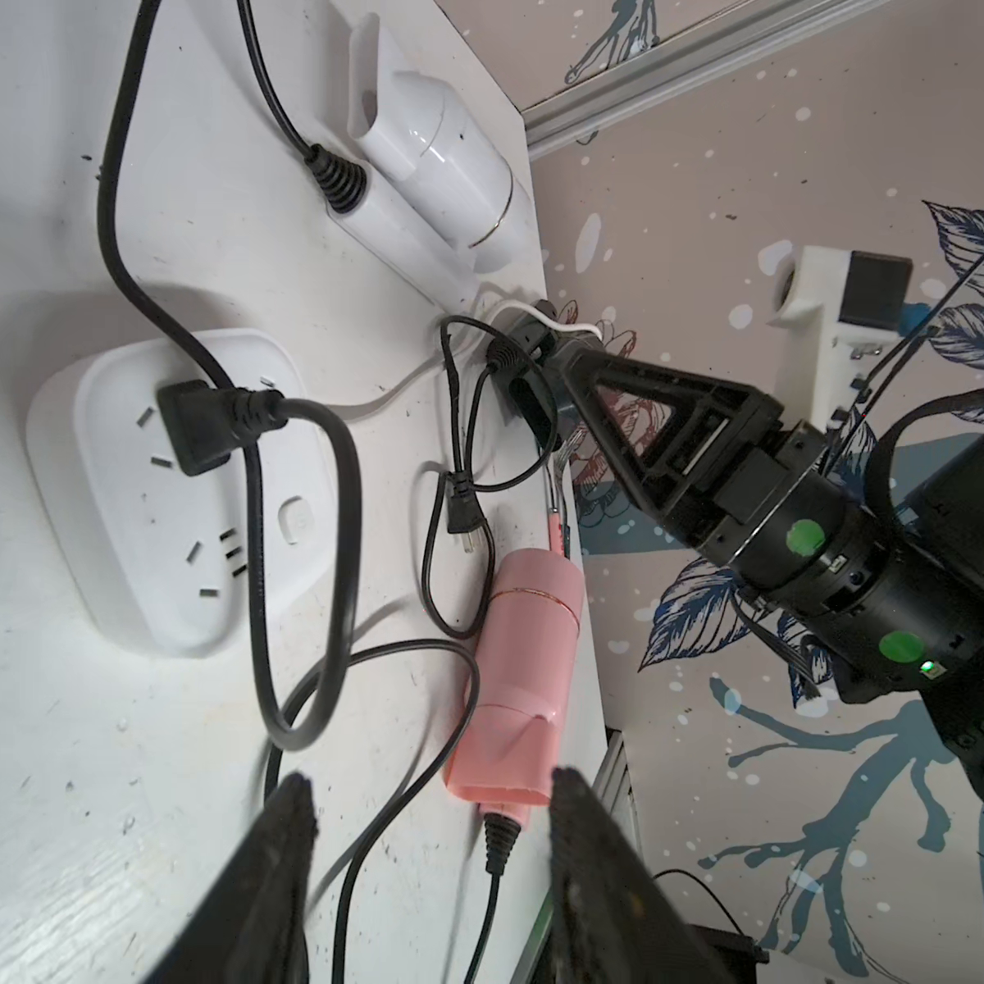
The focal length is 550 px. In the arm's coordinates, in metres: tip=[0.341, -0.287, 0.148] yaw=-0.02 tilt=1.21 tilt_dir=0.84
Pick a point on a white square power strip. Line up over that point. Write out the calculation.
White square power strip: at (151, 530)
Spot straight below the gripper: (34, 746)
Gap right in the image ≈ 0.006 m
Gap up in the image ≈ 0.056 m
Image right, in the arm's axes = (cos(yaw), sin(yaw)) = (cos(-0.02), sin(-0.02)) = (1.000, -0.020)
Image up, in the arm's axes = (-sin(yaw), cos(yaw)) = (0.020, 1.000)
Move = gap right * image right + gap up * image up = 0.006 * (1.000, -0.020) + 0.056 * (0.020, 1.000) = (0.007, 0.056) m
Goal = tip + move = (0.341, -0.287) + (0.007, 0.056) = (0.348, -0.231) m
Length of the move = sqrt(0.007^2 + 0.056^2) = 0.056 m
Lined up before moving (within 0.02 m)? 0.056 >= 0.02, so no
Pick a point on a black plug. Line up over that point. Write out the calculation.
Black plug: at (216, 421)
Spot straight below the gripper: (34, 746)
Gap right in the image ≈ 0.009 m
Gap up in the image ≈ 0.086 m
Image right, in the arm's axes = (cos(yaw), sin(yaw)) = (cos(-0.02), sin(-0.02)) = (1.000, -0.020)
Image up, in the arm's axes = (-sin(yaw), cos(yaw)) = (0.020, 1.000)
Move = gap right * image right + gap up * image up = 0.009 * (1.000, -0.020) + 0.086 * (0.020, 1.000) = (0.011, 0.086) m
Goal = tip + move = (0.341, -0.287) + (0.011, 0.086) = (0.352, -0.201) m
Length of the move = sqrt(0.011^2 + 0.086^2) = 0.087 m
Lined up before moving (within 0.02 m)? 0.087 >= 0.02, so no
